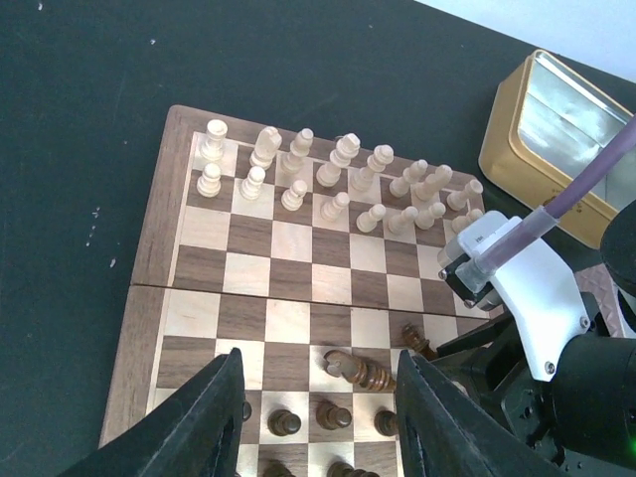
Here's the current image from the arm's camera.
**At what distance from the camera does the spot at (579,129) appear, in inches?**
20.7 in.

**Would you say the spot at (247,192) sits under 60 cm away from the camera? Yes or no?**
Yes.

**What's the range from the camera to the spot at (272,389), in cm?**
24.1 cm.

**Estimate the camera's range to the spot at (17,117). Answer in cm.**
27.2 cm.

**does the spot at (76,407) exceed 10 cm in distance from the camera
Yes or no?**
Yes.

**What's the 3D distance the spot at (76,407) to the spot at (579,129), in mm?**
632 mm.

